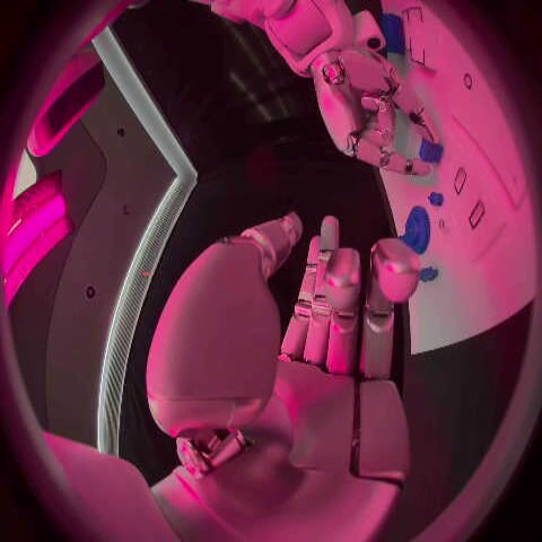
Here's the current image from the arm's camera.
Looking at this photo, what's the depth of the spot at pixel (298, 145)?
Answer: Roughly 99.4 cm
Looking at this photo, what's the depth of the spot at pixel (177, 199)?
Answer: Roughly 124.9 cm
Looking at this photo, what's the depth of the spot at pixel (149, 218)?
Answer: Roughly 105.9 cm
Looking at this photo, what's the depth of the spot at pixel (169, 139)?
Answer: Roughly 106.3 cm
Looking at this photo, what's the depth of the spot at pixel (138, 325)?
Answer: Roughly 101.4 cm
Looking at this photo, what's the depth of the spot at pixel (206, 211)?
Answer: Roughly 109.9 cm
